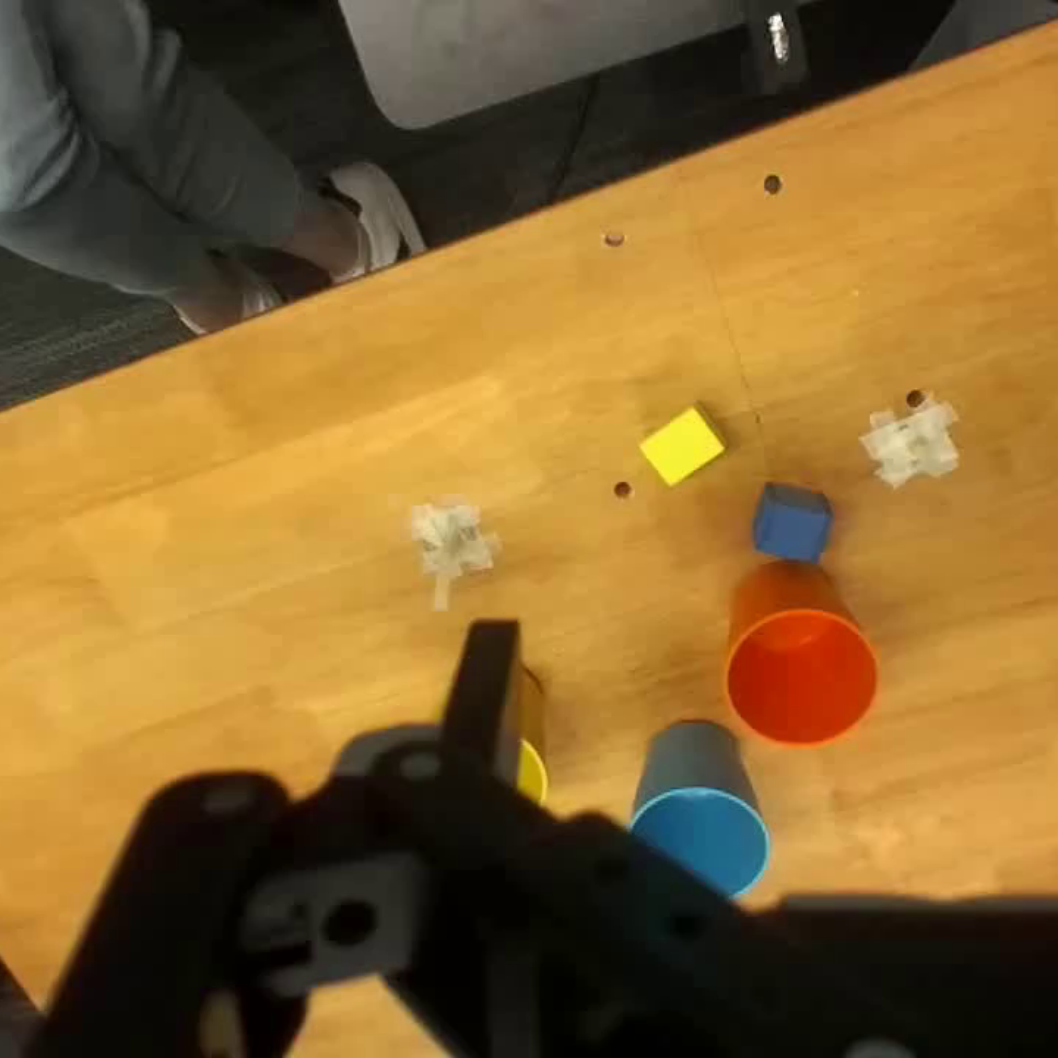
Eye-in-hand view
Is the orange cup or the blue cube at (792, 509) the larger object in real life? Return JSON. Answer: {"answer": "orange cup"}
the move from the blue cube at (792, 509) to the yellow cube at (688, 443) in camera left/right, up/down, forward/back? (in m) Count right and down and forward as positive. Return JSON. Answer: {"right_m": -0.054, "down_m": -0.033, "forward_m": -0.009}
To get to the orange cup, what vertical direction in the photo does the yellow cube at (688, 443) need to move in? Return JSON. Answer: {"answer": "down"}
